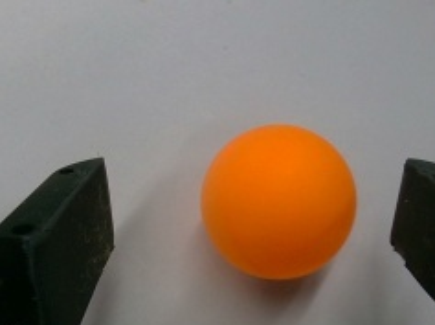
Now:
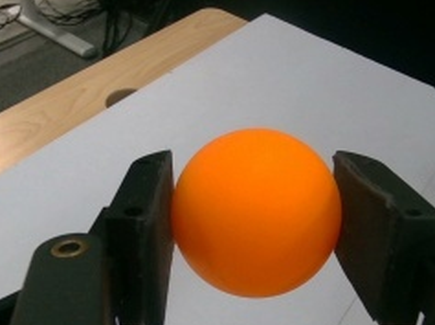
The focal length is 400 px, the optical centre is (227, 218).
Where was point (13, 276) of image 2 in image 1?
out of view
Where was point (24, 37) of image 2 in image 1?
out of view
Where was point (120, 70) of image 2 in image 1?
out of view
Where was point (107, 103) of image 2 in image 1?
out of view
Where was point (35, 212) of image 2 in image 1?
out of view
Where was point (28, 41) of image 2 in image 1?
out of view
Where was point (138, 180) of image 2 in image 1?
on the gripper
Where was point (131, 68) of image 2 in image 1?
out of view
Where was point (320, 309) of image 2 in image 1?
out of view
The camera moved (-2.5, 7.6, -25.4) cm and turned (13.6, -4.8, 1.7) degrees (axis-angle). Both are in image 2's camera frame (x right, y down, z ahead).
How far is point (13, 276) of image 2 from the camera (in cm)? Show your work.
In image 1: out of view, so can't triangulate
Depth by eye: about 28.9 cm
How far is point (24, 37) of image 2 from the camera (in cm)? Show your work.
In image 1: out of view, so can't triangulate
Depth by eye: about 176.9 cm
